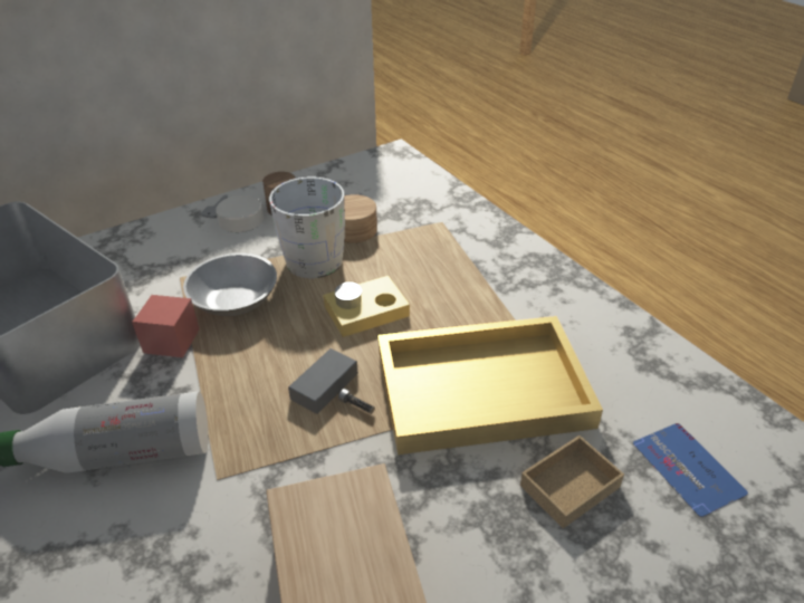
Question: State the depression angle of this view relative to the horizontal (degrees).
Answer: 40 deg

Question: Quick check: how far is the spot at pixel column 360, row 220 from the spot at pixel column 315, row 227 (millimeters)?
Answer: 101 mm

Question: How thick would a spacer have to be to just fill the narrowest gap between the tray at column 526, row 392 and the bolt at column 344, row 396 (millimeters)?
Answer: 14 mm

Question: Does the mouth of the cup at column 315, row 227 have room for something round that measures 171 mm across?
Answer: no

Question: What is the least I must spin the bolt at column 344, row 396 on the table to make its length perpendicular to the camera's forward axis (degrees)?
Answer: 34 deg

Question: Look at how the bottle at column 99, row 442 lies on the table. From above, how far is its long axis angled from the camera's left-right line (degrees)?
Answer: 10 deg

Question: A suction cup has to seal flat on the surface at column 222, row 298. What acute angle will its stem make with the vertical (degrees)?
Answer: 0 deg

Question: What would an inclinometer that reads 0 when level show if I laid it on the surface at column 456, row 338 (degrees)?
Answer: 89 deg

